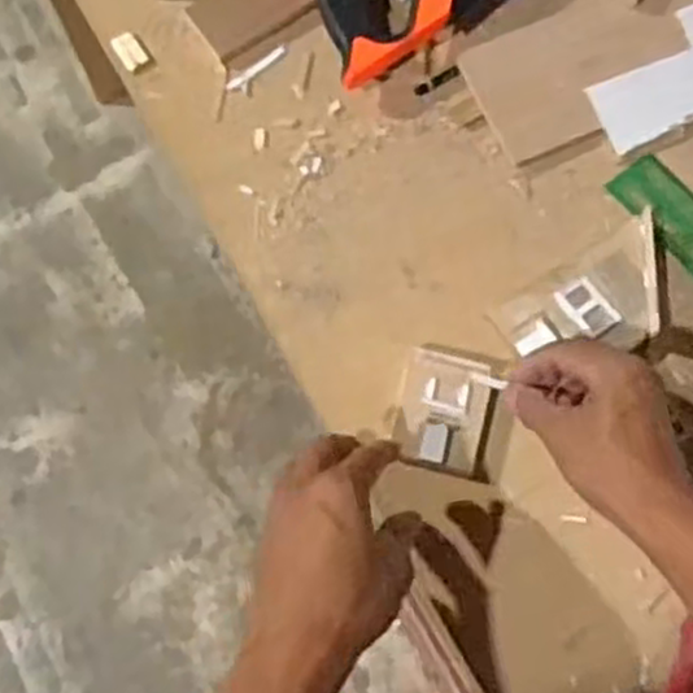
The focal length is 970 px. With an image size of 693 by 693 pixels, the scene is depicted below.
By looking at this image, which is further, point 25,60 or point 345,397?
point 25,60

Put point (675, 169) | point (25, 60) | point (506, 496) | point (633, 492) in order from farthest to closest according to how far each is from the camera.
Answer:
point (25, 60), point (675, 169), point (506, 496), point (633, 492)

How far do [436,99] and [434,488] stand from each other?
30.6cm

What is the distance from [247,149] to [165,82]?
9.1cm

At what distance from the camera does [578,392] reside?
1.848 feet

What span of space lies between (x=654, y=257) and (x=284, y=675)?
1.322 ft

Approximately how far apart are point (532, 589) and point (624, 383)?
0.177 metres

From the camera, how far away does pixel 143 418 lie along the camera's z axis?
5.075 feet

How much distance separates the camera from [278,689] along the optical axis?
44.9 cm

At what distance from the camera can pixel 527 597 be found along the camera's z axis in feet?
2.129

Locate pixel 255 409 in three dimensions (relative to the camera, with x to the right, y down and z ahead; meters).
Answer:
(-0.143, 0.097, 1.553)

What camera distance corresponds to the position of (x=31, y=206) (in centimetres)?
169.1

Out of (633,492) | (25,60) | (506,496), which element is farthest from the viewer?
(25,60)

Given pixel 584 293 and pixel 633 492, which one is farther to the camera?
pixel 584 293

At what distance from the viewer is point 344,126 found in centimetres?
75.3

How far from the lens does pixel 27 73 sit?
1.782 m

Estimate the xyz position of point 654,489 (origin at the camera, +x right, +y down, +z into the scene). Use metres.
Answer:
(0.163, 0.075, 0.515)

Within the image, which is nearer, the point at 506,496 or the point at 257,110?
the point at 506,496

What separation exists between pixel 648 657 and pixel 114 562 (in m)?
1.025

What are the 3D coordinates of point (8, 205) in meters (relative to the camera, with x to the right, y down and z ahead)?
(-0.588, -0.247, 1.699)

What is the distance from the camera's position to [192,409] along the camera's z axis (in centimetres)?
154.8

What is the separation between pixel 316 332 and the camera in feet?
2.345

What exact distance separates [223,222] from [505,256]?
0.215 m
